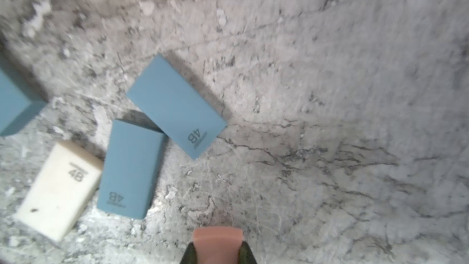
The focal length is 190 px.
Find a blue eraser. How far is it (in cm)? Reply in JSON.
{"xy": [161, 93], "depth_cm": 8.8}
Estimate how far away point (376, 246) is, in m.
0.117
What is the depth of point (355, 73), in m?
0.101
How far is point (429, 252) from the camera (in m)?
0.119
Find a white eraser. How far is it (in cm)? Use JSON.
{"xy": [68, 179], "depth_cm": 9.3}
